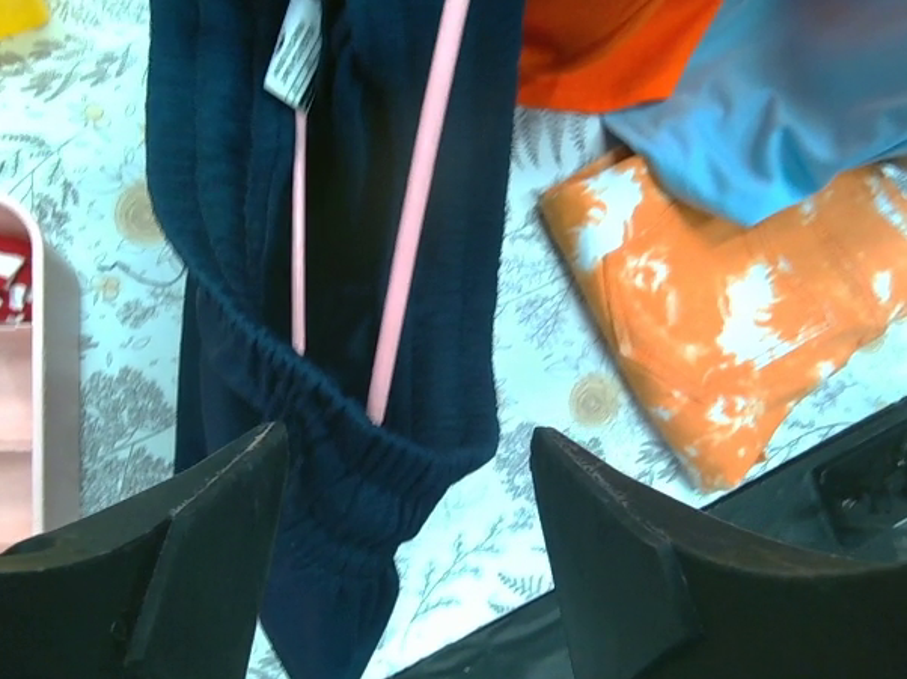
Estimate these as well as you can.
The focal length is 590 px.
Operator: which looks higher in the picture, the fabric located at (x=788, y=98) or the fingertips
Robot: The fabric located at (x=788, y=98)
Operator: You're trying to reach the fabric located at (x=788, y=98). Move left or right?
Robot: Right
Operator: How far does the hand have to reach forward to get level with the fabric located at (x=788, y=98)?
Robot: 303 mm
